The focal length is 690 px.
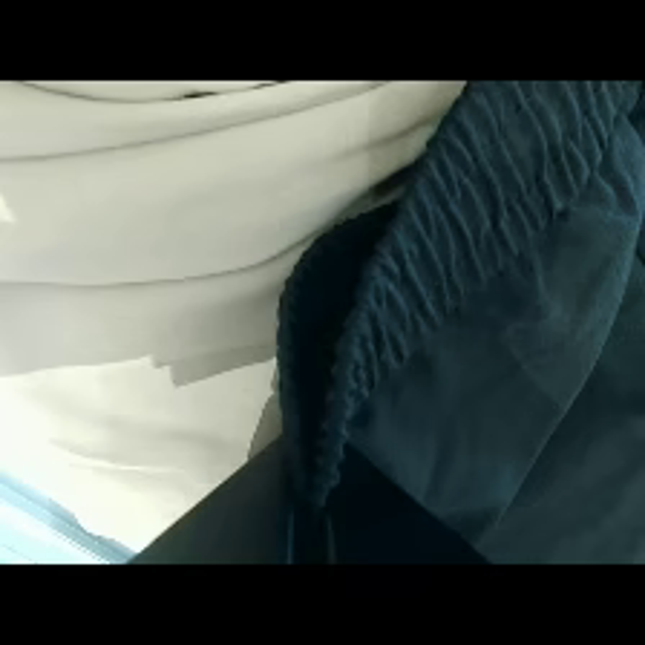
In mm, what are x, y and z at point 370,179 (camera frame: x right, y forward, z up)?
(16, 160, 36)

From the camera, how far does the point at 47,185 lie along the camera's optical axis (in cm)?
13.5

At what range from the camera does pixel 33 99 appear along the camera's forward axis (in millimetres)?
121

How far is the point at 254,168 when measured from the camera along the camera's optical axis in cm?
14.6

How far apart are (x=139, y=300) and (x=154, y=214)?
25 mm

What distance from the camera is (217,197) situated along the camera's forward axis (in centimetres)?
14.8

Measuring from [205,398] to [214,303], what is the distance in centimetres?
3.1

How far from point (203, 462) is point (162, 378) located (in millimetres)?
34

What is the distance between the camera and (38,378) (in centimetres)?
17.1

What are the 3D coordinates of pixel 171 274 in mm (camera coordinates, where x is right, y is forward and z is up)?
(-29, 158, 13)

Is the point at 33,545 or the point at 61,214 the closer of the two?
the point at 61,214

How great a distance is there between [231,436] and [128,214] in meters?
0.08

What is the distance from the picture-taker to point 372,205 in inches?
6.66

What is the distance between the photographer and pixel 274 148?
144mm

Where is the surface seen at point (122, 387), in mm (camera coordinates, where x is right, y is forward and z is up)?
(-46, 177, -14)

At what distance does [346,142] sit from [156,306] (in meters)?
0.06

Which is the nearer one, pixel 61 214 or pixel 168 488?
pixel 61 214

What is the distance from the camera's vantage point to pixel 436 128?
0.527ft

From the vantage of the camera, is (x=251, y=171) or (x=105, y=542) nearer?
(x=251, y=171)

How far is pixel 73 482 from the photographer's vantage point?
0.20 meters
